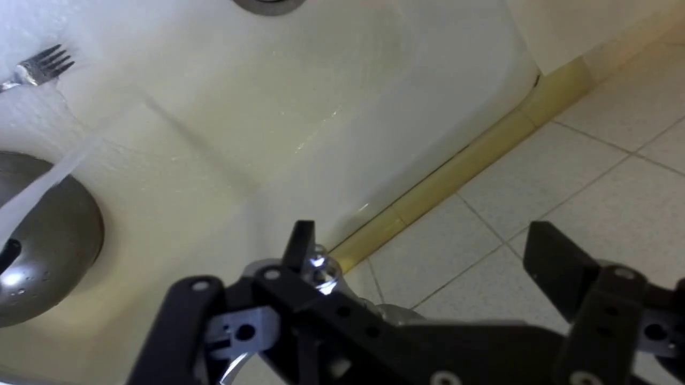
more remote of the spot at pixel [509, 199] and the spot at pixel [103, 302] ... spot at pixel [103, 302]
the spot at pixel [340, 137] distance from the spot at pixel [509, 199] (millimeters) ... 242
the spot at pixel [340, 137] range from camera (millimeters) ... 506
